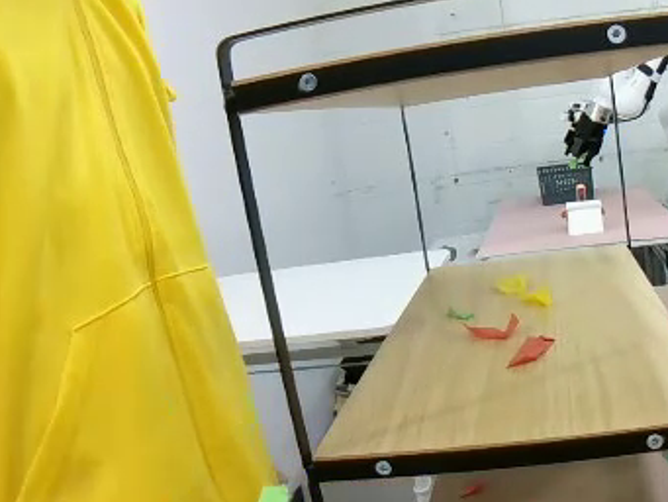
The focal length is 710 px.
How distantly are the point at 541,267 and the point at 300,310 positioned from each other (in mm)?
753

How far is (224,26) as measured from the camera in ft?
8.245

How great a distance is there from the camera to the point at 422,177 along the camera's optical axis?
12.099 ft

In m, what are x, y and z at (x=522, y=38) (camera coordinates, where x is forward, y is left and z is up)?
(0.268, -0.073, 0.086)

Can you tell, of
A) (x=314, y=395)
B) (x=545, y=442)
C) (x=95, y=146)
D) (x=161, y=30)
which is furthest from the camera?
(x=161, y=30)

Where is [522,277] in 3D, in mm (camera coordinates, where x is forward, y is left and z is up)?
(590, -160, -22)

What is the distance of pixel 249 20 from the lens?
109.05 inches

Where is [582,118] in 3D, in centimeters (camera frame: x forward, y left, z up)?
(216.9, -79.4, 43.5)

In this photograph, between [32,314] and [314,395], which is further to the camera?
[314,395]

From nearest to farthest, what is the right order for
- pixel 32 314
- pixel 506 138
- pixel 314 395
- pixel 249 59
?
pixel 32 314 → pixel 314 395 → pixel 249 59 → pixel 506 138

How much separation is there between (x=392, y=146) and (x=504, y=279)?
3145mm

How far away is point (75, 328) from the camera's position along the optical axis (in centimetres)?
47.9

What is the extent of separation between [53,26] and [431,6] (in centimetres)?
329.5

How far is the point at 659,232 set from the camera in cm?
181.2

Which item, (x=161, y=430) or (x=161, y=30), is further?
(x=161, y=30)

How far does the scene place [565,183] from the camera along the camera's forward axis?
2.438 meters

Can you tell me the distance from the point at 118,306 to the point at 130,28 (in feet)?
0.832

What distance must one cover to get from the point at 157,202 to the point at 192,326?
107 mm

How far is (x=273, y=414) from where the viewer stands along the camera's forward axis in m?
2.300

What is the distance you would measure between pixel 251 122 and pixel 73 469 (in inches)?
92.02

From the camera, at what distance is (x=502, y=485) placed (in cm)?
56.8

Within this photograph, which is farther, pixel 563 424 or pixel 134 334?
pixel 134 334

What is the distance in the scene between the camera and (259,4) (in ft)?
9.439
